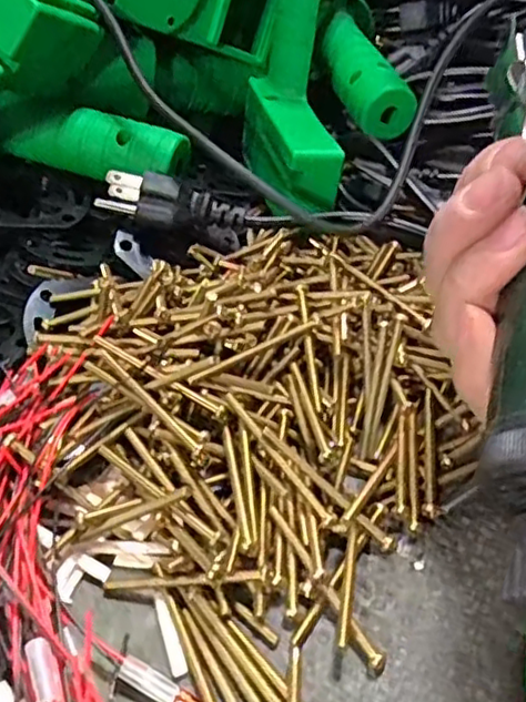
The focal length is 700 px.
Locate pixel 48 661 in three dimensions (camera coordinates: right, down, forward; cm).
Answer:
(-6.1, 8.9, 20.0)

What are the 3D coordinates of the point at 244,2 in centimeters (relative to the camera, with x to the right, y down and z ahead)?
(-1.1, -20.3, 40.0)

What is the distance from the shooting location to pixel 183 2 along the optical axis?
1.172 feet

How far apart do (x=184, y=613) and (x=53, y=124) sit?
245 millimetres

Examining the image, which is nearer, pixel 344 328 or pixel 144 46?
pixel 344 328

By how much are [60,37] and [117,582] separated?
0.796 ft

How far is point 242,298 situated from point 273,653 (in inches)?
4.93

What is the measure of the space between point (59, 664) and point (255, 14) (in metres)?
0.352

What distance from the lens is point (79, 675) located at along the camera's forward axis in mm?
201

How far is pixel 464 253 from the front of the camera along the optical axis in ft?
0.673

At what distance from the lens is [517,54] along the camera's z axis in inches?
9.26

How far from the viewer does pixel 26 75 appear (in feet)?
1.039

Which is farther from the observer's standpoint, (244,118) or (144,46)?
(244,118)

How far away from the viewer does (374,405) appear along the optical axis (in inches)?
10.92

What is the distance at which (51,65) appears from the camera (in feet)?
1.071

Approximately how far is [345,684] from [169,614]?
58 mm

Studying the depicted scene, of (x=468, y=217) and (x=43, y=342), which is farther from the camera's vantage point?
(x=43, y=342)

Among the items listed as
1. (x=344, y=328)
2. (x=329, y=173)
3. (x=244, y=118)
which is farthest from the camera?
(x=244, y=118)

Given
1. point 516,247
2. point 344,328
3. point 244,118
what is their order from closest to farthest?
point 516,247
point 344,328
point 244,118

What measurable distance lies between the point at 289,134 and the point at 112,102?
0.100 meters

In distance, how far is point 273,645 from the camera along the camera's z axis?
0.714ft

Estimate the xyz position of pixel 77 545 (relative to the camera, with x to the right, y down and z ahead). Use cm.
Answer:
(-6.4, 6.7, 24.1)

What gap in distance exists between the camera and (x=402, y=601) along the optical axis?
8.92 inches
